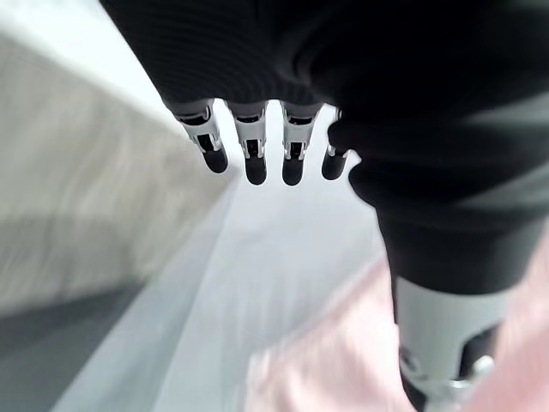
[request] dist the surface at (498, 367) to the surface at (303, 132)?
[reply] 0.244 metres.
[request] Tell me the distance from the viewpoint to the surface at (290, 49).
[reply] 0.063 metres.
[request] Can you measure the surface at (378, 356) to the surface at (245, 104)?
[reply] 0.239 metres.
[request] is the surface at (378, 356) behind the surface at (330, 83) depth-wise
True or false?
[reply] True.
